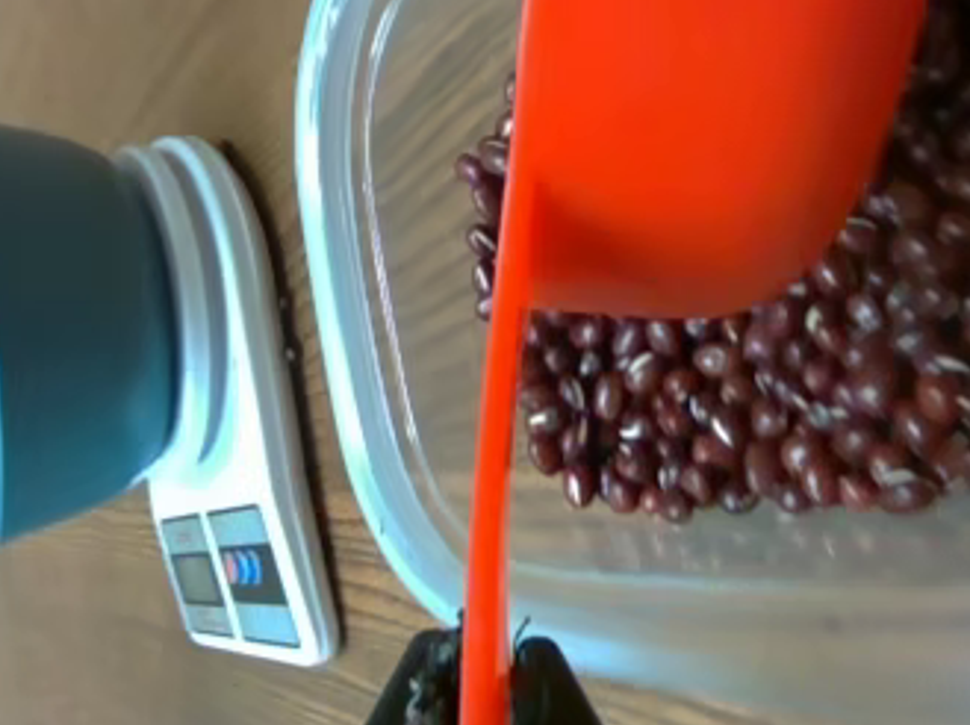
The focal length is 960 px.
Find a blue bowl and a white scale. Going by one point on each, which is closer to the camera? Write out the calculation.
Blue bowl: at (39, 219), depth ≈ 31.7 cm
White scale: at (231, 499), depth ≈ 37.3 cm
Comparison: 31.7 < 37.3
Closer: blue bowl
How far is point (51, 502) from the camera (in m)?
0.336
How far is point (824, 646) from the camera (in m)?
0.180
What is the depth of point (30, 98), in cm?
73.7
